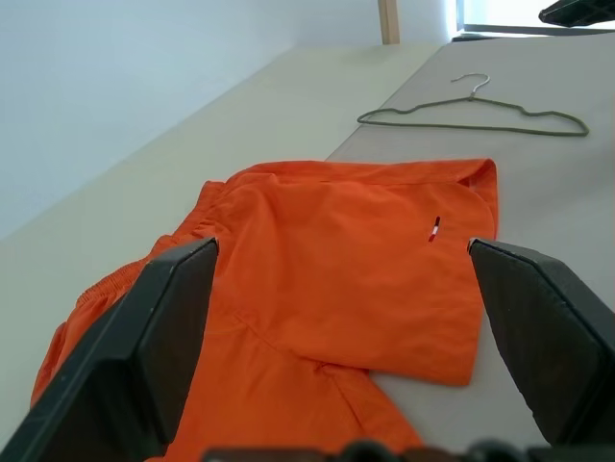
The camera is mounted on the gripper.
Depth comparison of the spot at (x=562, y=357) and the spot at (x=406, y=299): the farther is the spot at (x=406, y=299).
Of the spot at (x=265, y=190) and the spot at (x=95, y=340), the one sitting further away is the spot at (x=265, y=190).
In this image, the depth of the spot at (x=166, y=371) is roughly 0.068 metres.
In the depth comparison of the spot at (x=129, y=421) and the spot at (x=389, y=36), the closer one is the spot at (x=129, y=421).
